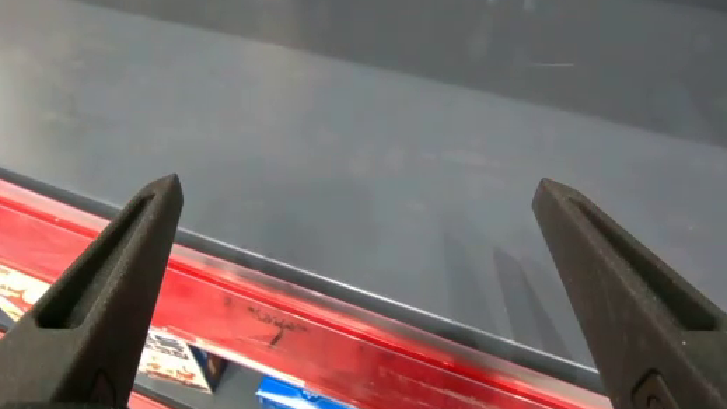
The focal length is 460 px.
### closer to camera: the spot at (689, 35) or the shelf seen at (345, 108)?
the shelf seen at (345, 108)

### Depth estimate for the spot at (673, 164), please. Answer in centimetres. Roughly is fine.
approx. 23 centimetres

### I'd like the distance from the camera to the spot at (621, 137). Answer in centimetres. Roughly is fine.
approx. 24 centimetres

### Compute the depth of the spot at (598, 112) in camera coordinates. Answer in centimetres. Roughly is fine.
approx. 25 centimetres

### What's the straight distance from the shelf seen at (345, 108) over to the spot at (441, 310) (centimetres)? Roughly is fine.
approx. 11 centimetres

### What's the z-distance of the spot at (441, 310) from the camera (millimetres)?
approx. 170 millimetres

